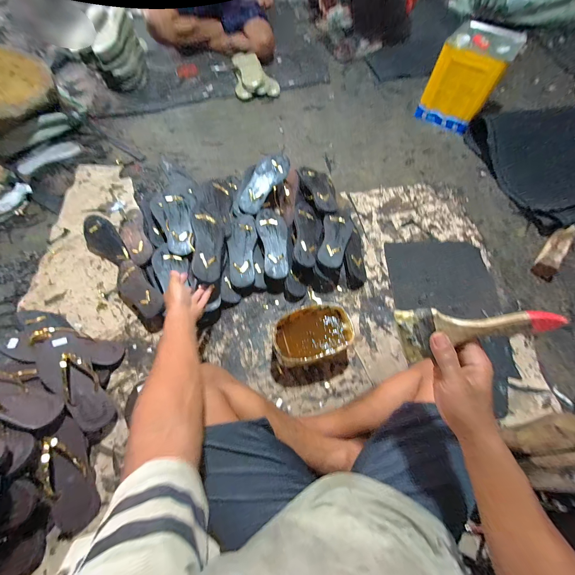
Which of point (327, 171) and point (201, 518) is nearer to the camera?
point (201, 518)

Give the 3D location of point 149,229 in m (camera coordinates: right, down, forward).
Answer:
(-0.428, -0.181, 0.797)

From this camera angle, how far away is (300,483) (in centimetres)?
42.5

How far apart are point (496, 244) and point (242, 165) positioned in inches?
37.02

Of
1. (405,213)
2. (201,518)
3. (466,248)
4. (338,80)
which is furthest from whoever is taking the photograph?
(338,80)

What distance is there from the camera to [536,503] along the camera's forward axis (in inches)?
11.14

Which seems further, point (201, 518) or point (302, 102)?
point (302, 102)

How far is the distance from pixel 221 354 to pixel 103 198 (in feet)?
2.402

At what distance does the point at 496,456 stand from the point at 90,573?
1.276ft

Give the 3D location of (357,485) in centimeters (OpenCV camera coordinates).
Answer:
(11.7, 32.9, 42.6)

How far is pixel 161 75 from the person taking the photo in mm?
1266

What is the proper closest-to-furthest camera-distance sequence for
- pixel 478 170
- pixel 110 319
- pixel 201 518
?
1. pixel 201 518
2. pixel 110 319
3. pixel 478 170

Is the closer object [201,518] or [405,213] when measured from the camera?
[201,518]

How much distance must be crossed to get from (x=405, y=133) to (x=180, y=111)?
1.008m

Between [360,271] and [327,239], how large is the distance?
0.139m

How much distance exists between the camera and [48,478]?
49.9 cm

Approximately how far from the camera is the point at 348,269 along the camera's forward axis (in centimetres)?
76.7

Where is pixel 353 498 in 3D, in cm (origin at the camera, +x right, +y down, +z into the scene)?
(10.5, 33.4, 40.6)

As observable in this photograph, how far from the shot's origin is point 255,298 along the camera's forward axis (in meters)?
0.754

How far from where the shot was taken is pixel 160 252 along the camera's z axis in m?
0.711

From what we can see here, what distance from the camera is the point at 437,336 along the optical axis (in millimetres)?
316

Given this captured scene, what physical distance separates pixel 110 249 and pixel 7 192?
497 millimetres

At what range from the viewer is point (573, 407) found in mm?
626
